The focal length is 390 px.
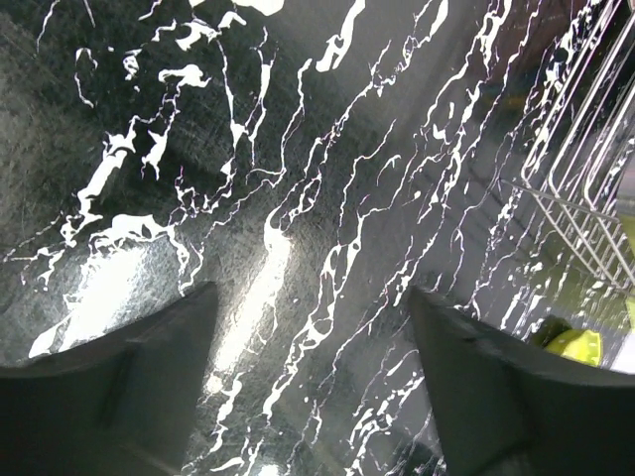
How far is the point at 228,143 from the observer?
203 mm

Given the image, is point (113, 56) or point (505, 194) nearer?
point (113, 56)

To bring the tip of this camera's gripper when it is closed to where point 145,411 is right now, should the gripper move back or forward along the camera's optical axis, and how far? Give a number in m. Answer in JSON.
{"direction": "back", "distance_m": 0.064}

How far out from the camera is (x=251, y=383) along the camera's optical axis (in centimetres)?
25.6

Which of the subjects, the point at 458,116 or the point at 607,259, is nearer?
the point at 458,116

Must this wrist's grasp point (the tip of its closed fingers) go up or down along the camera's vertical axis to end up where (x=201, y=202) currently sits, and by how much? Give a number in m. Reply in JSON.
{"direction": "up", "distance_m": 0.040}

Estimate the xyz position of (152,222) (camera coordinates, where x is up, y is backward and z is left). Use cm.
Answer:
(1.0, -19.3, 8.3)

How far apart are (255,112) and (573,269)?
477 millimetres

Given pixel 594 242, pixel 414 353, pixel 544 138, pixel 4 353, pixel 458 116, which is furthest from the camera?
pixel 594 242

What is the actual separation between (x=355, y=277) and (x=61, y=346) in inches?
7.14

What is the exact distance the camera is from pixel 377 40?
0.776 ft

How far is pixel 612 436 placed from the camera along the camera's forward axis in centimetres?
5.0

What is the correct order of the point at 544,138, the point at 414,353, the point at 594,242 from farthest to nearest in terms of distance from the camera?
1. the point at 594,242
2. the point at 544,138
3. the point at 414,353

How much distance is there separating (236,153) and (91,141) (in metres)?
0.068

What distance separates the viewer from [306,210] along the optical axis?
242 mm

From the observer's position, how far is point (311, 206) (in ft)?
0.799

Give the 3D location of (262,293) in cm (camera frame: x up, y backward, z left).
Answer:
(-3.2, -24.1, 3.5)

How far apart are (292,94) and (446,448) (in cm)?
18.4

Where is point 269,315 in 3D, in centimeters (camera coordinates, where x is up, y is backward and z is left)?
(-4.8, -24.8, 3.2)

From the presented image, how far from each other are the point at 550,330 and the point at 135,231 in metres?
0.524

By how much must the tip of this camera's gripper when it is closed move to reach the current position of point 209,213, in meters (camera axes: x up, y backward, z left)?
(0.034, -0.059, 0.057)

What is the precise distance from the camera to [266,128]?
0.213 meters

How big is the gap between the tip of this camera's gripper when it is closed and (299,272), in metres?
0.103

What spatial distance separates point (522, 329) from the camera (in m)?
0.462

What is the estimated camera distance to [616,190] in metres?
0.506

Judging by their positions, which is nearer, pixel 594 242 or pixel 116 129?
pixel 116 129

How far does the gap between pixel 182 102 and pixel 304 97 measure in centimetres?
6.9
